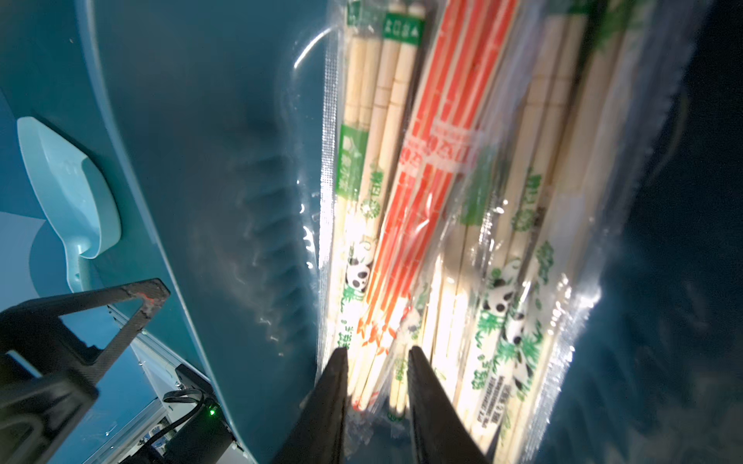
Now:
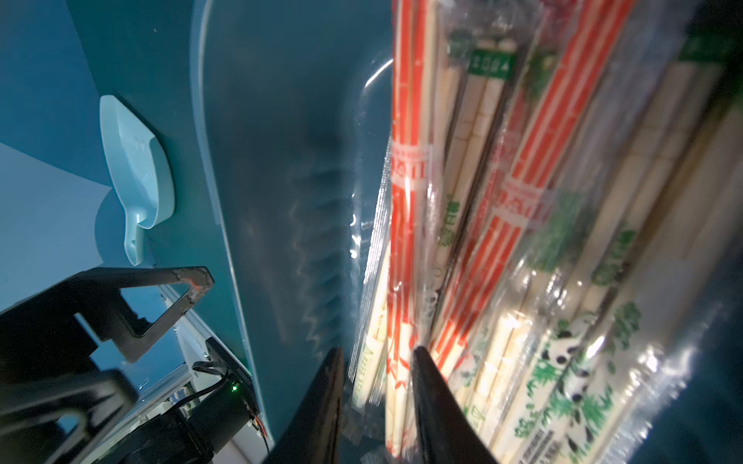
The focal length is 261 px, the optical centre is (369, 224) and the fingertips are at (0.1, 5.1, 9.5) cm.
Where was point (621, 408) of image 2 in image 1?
[550, 339]
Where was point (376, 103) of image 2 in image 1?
[309, 84]
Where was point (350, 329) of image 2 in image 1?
[315, 319]
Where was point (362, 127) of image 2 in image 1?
[299, 111]
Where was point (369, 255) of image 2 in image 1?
[321, 238]
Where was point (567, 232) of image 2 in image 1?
[487, 186]
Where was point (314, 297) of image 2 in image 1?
[271, 292]
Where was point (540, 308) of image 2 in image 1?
[475, 261]
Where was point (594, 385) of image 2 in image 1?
[528, 324]
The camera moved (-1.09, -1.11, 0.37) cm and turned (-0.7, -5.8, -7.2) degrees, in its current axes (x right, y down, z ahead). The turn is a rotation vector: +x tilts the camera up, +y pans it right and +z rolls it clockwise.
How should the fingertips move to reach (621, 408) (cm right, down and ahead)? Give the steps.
In image 1: (550, 339)
Lens distortion: small
With the camera's turn undone = (550, 339) rotated by (0.7, 5.8, 7.2) degrees = (573, 369)
Disparity in x = 573 - 621 = -48 px
Pixels from centre = 573 - 369 = 204 px
Depth = (focal length * move right - pixels from centre * move ahead) / disparity = (261 * (-1.09) - 204 * 0.37) / (-48) = (-284.49 - 75.48) / (-48) = -359.97 / (-48) = 7.5 cm
Right of the camera ≈ 7.3 cm
Down from the camera ≈ 5.0 cm
From the fingertips = (right, down, depth) - fingertips = (7.3, 5.0, 7.5) - (0.1, 5.1, 9.5) = (7.2, -0.1, -2.0) cm
If I closed now, would that point be between the fingertips? no
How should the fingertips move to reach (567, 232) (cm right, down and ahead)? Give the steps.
In image 1: (487, 186)
Lens distortion: small
With the camera's turn undone = (487, 186) rotated by (0.7, 5.8, 7.2) degrees = (525, 198)
Disparity in x = 525 - 567 = -42 px
Pixels from centre = 525 - 369 = 156 px
Depth = (focal length * move right - pixels from centre * move ahead) / disparity = (261 * (-1.09) - 156 * 0.37) / (-42) = (-284.49 - 57.72) / (-42) = -342.21 / (-42) = 8.1 cm
Right of the camera = (x - centre x) * depth / focal length = (567 - 369) * 8.1 / 261 = 6.1 cm
Down from the camera = (y - centre y) * depth / focal length = (232 - 224) * 8.1 / 261 = 0.2 cm
From the fingertips = (right, down, depth) - fingertips = (6.1, 0.2, 8.1) - (0.1, 5.1, 9.5) = (6.0, -4.9, -1.4) cm
If I closed now, would that point be between the fingertips? no
